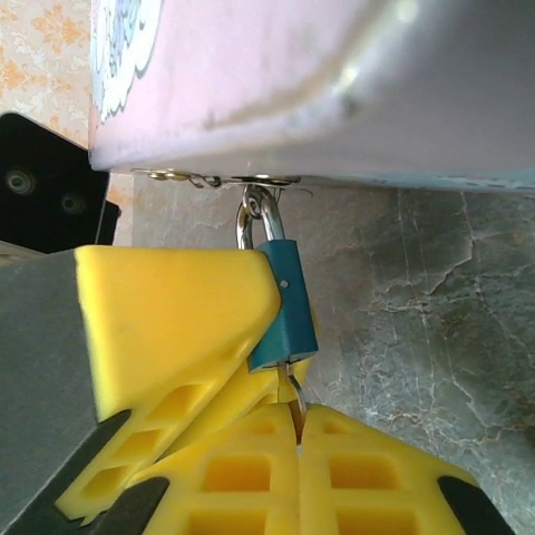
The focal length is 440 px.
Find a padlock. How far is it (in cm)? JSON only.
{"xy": [288, 342], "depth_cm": 8.8}
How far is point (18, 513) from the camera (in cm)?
7.4
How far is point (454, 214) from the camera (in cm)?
10.5
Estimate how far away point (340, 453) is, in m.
0.072
